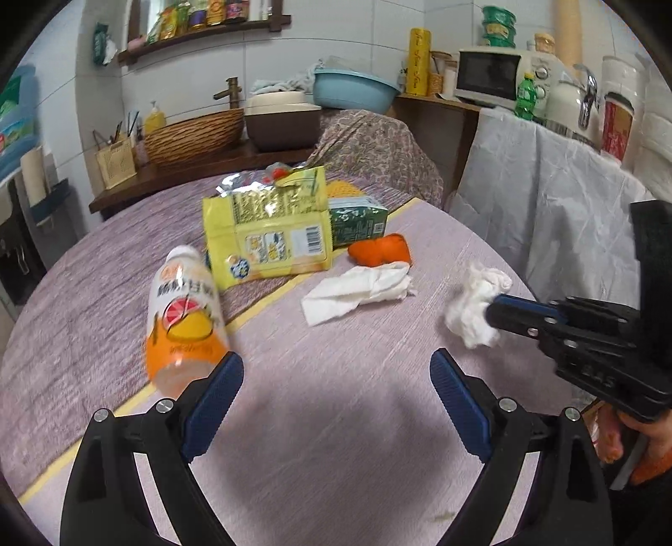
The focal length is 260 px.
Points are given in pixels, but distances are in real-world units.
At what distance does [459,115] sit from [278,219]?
108.3 cm

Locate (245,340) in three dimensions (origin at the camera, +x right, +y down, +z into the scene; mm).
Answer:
(-75, 48, 199)

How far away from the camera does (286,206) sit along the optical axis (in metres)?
0.237

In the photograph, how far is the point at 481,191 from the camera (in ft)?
2.134

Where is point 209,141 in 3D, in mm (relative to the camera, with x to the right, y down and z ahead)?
(-390, -429, 635)

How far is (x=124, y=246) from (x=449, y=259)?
0.469 meters

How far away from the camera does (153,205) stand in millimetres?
406

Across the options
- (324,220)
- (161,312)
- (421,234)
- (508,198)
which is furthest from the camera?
(508,198)

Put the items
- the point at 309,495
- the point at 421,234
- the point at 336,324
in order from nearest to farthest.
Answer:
the point at 309,495 < the point at 336,324 < the point at 421,234

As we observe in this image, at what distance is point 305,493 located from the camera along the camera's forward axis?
4.52 inches

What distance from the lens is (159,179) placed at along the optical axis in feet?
1.961

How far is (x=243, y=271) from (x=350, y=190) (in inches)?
8.54

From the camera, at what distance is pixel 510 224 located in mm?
589

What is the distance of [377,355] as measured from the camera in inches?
7.66

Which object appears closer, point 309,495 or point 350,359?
point 309,495

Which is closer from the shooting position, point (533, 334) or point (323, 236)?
point (533, 334)

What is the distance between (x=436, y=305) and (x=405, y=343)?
5.9 cm

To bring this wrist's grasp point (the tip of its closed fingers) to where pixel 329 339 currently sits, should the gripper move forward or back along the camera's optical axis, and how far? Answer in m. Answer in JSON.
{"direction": "forward", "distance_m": 0.074}

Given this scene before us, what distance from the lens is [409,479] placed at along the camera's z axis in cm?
12.2

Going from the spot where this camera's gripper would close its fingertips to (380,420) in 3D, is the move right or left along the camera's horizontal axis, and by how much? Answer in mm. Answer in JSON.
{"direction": "right", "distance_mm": 30}

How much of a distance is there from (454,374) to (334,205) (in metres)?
0.226

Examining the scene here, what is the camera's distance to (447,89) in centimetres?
78.1

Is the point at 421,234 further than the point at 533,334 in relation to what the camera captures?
Yes

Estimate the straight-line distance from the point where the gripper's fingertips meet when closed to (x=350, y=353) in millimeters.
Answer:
69

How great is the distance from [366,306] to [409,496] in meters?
0.164

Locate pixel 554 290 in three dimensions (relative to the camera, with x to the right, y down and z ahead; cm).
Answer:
(53.2, 2.1, 46.5)

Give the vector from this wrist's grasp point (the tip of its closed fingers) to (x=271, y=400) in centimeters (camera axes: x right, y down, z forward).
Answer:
(-4.6, 4.8, 3.2)
